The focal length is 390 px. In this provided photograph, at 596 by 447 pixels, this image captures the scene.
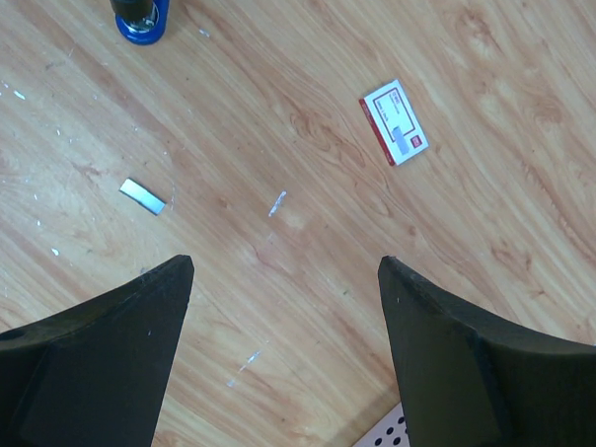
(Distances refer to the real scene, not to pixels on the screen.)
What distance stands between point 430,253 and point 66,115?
1.138 feet

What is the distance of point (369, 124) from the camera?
1.163 feet

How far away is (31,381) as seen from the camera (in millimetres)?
62

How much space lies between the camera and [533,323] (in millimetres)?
416

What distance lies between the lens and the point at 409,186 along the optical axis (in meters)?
0.369

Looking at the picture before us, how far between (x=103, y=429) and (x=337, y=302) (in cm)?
29.6

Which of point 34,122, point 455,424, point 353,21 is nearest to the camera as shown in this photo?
point 455,424

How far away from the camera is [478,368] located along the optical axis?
0.069m

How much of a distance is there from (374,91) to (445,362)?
310mm

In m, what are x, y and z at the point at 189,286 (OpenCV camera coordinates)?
(-0.043, 0.025, 0.152)

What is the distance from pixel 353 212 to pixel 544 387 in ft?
1.024

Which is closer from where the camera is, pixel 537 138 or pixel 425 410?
pixel 425 410

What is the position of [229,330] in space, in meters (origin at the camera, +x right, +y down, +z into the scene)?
(-0.062, 0.097, 0.350)

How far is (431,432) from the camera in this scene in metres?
0.094

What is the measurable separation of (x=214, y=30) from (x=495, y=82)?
274mm

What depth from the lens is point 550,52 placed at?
0.383 metres

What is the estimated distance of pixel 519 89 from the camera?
38.1 centimetres

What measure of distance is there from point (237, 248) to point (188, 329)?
84 mm

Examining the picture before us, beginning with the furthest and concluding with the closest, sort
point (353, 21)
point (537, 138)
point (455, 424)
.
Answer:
point (537, 138), point (353, 21), point (455, 424)

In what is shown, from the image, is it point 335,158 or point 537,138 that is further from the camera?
point 537,138

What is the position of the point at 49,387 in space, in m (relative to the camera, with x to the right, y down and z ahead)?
(-0.043, 0.028, 0.067)

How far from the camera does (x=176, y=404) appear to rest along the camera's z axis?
34.8 centimetres

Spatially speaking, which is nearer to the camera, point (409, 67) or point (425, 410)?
point (425, 410)
